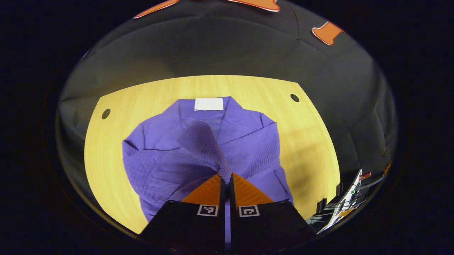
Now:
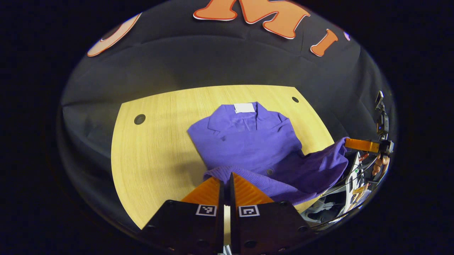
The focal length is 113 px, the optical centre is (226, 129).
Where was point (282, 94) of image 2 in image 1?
[276, 90]
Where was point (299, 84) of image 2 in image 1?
[304, 78]
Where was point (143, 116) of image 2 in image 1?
[109, 111]
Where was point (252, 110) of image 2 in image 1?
[220, 108]
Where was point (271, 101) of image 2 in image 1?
[257, 98]
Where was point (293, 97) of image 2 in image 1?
[292, 95]
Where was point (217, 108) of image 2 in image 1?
[172, 103]
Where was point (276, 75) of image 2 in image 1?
[267, 64]
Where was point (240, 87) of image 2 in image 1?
[217, 78]
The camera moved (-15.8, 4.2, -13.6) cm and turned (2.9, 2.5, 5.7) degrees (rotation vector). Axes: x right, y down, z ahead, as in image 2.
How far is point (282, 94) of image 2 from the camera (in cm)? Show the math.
Match in image 1: (276, 90)
Lens distortion: too large to triangulate
Depth ≈ 62.6 cm
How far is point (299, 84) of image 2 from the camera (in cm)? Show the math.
Match in image 1: (304, 78)
Lens distortion: too large to triangulate
Depth ≈ 63.6 cm
